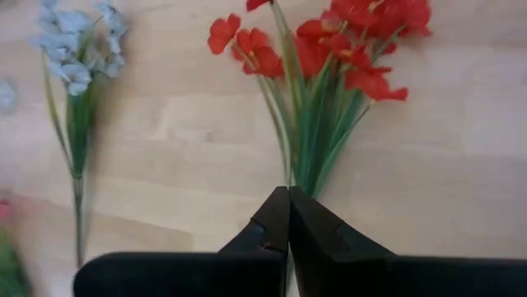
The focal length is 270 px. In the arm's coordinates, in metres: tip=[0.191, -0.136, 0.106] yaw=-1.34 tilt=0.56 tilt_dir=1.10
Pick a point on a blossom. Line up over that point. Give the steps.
Blossom: pixel (224, 28)
Going straight down, the gripper lands at: (340, 171)
Error right in the picture ≈ -0.110 m
Error up in the picture ≈ 0.135 m
Picture right, in the arm's axes = (cos(yaw), sin(yaw)) = (cos(-1.34), sin(-1.34)) = (0.229, -0.973)
Picture up, in the arm's axes = (-sin(yaw), cos(yaw)) = (0.973, 0.229)
Move = error right · picture right + error up · picture up = -0.110 · (0.229, -0.973) + 0.135 · (0.973, 0.229) = (0.106, 0.138) m
Goal = tip + move = (0.191, -0.136) + (0.106, 0.138) = (0.297, 0.002) m
Distance to move = √(0.106² + 0.138²) = 0.174 m
Lined up before moving (within 0.02 m)? 0.174 ≥ 0.02, so no
